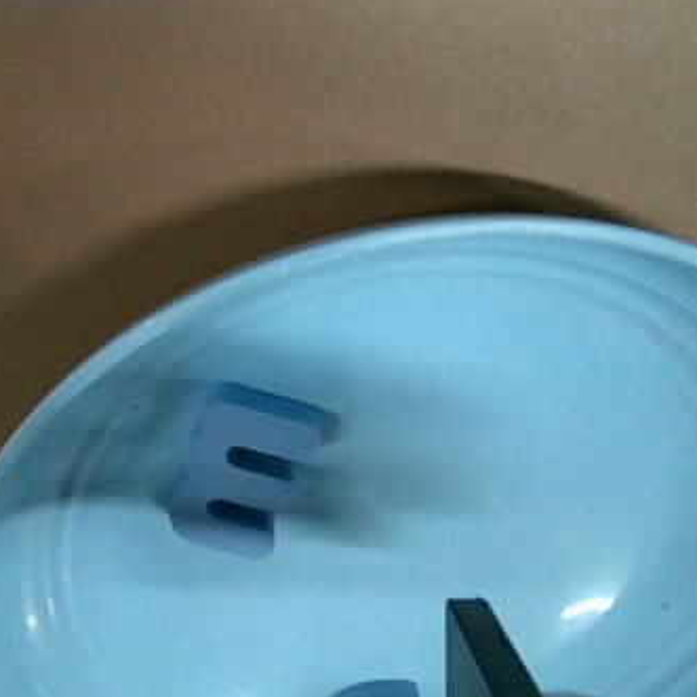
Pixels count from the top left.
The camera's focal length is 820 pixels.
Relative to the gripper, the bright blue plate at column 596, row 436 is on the right.
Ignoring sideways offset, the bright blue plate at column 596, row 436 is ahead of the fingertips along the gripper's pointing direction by 1.4 cm.
